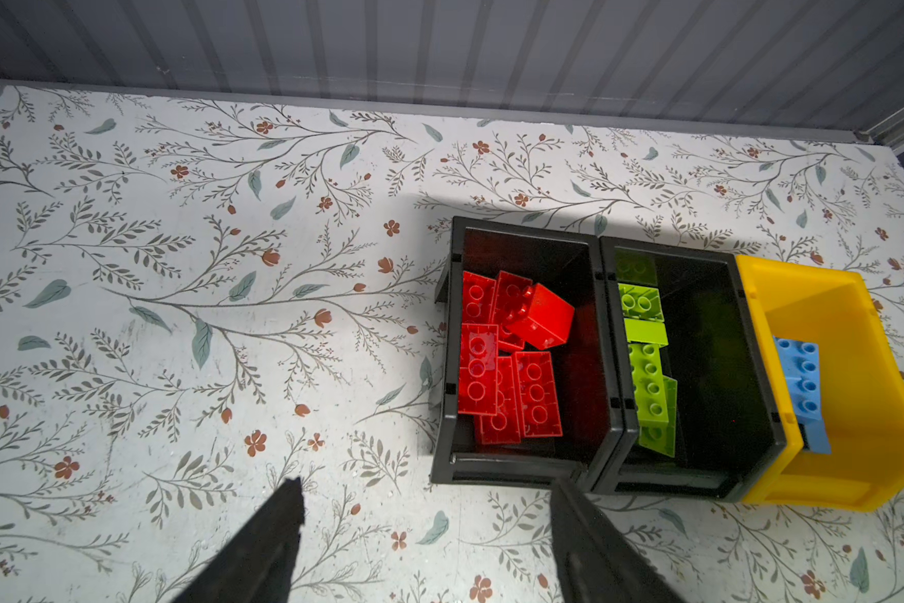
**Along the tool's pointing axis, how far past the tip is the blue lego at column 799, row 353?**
around 0.18 m

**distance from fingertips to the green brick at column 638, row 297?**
around 0.31 m

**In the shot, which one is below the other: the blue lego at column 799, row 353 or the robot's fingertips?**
the robot's fingertips

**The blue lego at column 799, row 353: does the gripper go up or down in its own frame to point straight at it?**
down

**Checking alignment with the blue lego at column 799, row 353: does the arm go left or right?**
right

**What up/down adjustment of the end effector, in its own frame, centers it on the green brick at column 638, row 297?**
down: 0.06 m

